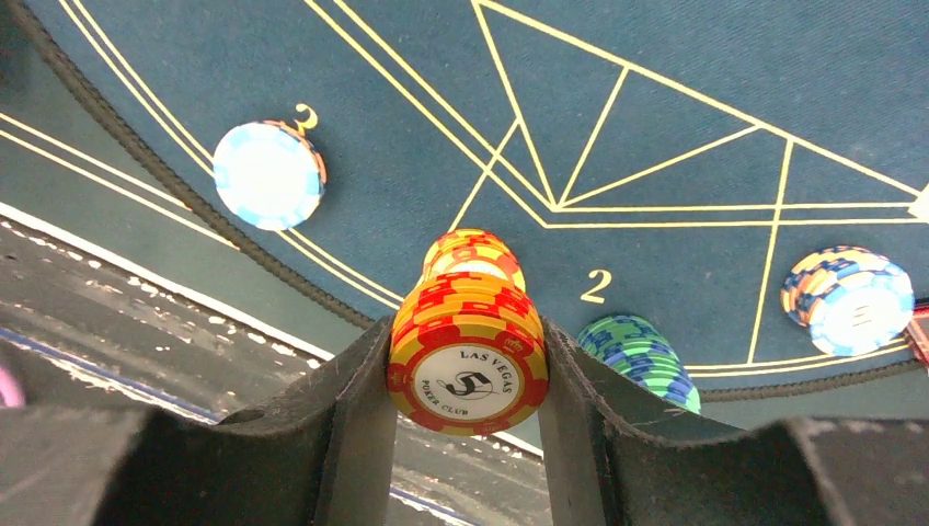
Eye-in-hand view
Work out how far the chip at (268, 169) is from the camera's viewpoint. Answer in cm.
17.6 centimetres

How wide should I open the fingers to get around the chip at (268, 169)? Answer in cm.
4.1 centimetres

